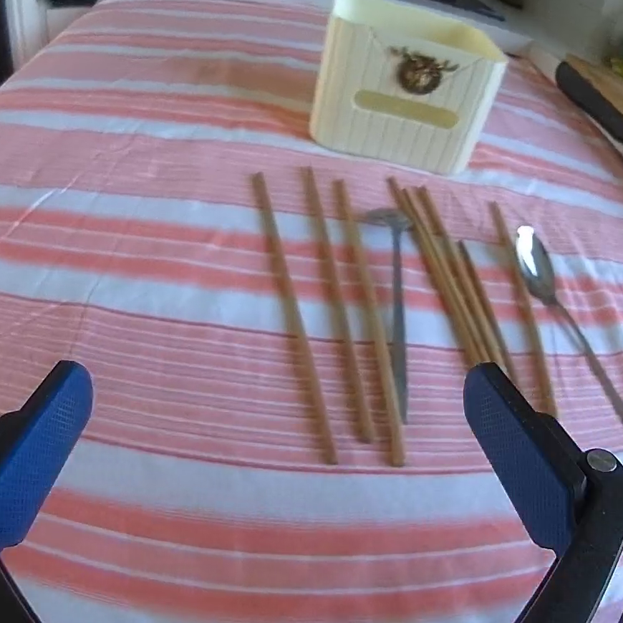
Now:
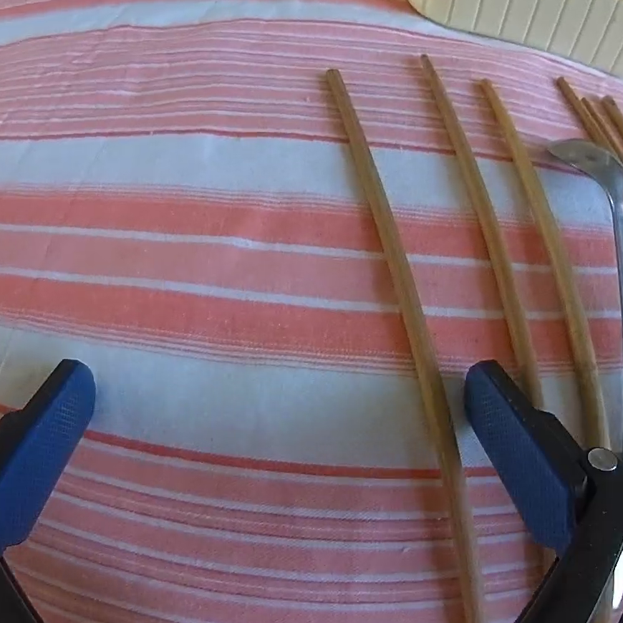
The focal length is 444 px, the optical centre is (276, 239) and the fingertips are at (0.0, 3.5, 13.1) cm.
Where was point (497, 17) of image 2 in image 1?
[358, 143]
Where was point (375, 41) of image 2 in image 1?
[283, 158]
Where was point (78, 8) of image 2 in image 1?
[111, 116]
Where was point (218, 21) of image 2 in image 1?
[198, 140]
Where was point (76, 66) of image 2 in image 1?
[118, 155]
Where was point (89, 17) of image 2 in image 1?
[120, 124]
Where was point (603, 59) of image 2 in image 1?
[429, 164]
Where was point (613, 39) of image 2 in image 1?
[434, 151]
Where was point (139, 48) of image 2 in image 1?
[155, 150]
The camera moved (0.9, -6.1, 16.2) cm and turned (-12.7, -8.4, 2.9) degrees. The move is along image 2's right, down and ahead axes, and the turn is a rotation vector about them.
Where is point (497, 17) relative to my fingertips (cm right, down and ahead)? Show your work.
In image 1: (358, 143)
Lens distortion: too large to triangulate
Estimated depth: about 18.8 cm
Right of the camera: about 11.5 cm
Down from the camera: about -11.5 cm
From the fingertips = (right, down, depth) - fingertips = (11.5, -11.5, 18.8) - (0.0, 3.5, 13.1) = (11.5, -15.0, 5.7) cm
Between the fingers? no
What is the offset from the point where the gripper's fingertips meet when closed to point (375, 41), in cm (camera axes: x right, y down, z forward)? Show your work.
In image 1: (283, 158)
Lens distortion: too large to triangulate
Estimated depth: about 19.0 cm
Right of the camera: about 4.7 cm
Down from the camera: about -9.3 cm
From the fingertips = (right, down, depth) - fingertips = (4.7, -9.3, 19.0) - (0.0, 3.5, 13.1) = (4.7, -12.8, 5.9) cm
Between the fingers? no
